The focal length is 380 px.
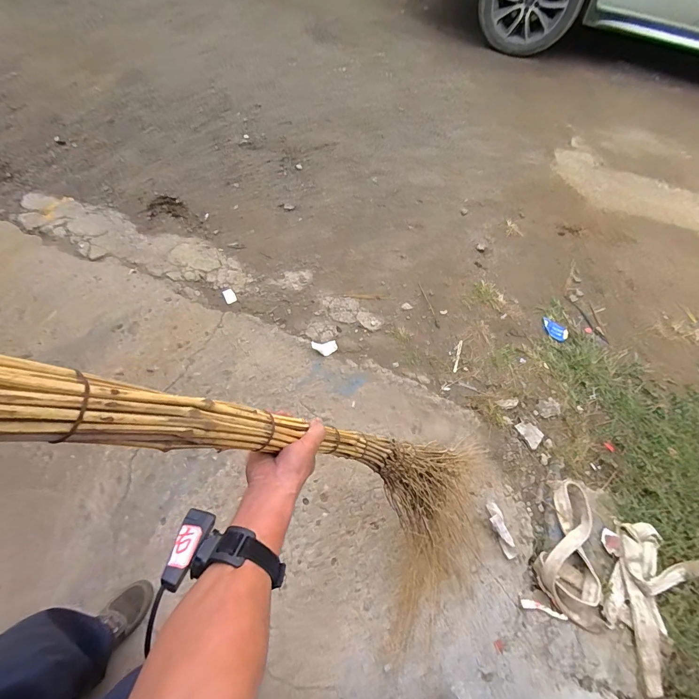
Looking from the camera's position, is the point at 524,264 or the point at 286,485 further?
the point at 524,264

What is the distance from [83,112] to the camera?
1869 mm

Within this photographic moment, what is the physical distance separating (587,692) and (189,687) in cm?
126.2

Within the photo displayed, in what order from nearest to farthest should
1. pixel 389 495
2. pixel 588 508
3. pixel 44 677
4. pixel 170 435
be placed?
1. pixel 170 435
2. pixel 44 677
3. pixel 389 495
4. pixel 588 508

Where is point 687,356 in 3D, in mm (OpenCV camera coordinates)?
(1423, 29, 1585)

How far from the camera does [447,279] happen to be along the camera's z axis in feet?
5.658

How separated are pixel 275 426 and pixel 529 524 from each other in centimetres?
114.5

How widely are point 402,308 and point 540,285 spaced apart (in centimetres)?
68.3

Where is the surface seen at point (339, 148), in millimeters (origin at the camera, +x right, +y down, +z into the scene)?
(-55, -1104, 2065)

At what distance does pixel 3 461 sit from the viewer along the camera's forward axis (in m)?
1.194

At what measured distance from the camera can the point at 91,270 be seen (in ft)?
5.028

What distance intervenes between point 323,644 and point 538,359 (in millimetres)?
1259

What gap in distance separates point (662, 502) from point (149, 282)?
2.081 meters

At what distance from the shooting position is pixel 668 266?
1.798 metres

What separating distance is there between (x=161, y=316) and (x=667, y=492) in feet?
6.409

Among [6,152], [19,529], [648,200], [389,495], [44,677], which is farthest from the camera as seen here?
[648,200]

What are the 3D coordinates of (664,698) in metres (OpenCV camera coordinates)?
(0.878, 0.972, 1.049)

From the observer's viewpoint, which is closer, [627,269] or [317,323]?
[317,323]

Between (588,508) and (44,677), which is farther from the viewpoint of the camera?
(588,508)

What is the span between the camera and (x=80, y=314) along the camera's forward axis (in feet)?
4.847

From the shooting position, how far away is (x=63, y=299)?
1.479 metres

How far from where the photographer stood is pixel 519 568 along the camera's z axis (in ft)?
3.809

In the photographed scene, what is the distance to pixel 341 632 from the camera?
101.9 cm
